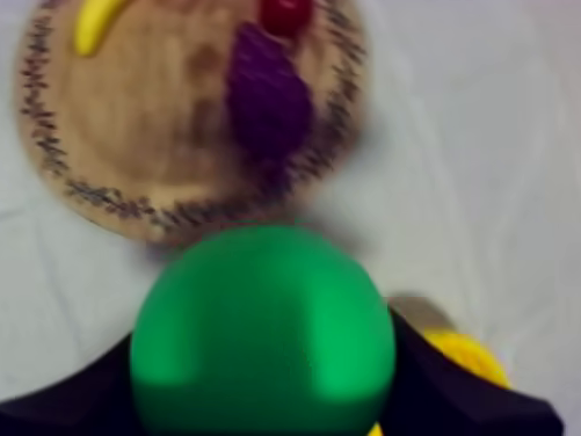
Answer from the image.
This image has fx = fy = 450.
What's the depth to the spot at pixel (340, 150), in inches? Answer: approx. 14.0 in
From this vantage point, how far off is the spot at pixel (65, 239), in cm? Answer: approx. 33.1 cm
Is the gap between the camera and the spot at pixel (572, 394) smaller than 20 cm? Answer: nope
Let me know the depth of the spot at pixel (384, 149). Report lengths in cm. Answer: approx. 37.3 cm
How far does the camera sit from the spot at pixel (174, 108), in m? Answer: approx. 0.344 m
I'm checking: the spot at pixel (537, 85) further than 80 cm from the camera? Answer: nope
